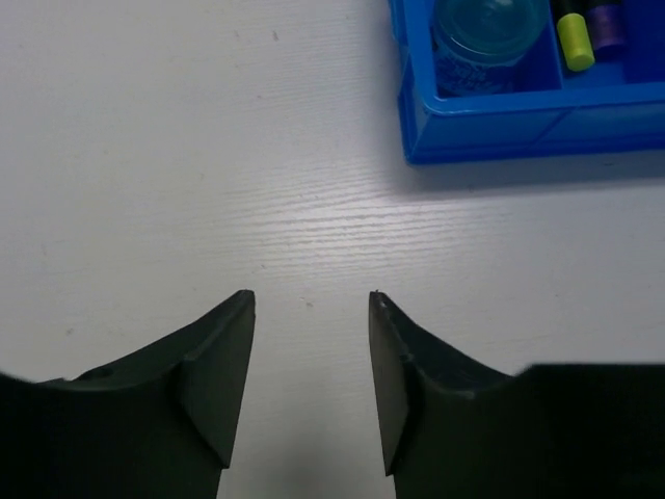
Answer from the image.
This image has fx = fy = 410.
viewer distance to pixel (176,139) (centimeters) = 30.7
camera-to-pixel (602,300) distance (centimeters) = 27.5
estimated 3D distance, pixel (602,300) to pixel (663,206) (centimeters) = 8.3
true distance pixel (339,120) to pixel (253,257) (centimeters) = 12.0
measured distance pixel (290,217) to pixel (644,102) (centimeters) = 21.6
more distant: pixel (663,206) or pixel (644,102) = pixel (663,206)
pixel (290,217) depth estimate (centimeters) = 29.3
lens-to-pixel (339,120) distance (centimeters) = 30.5
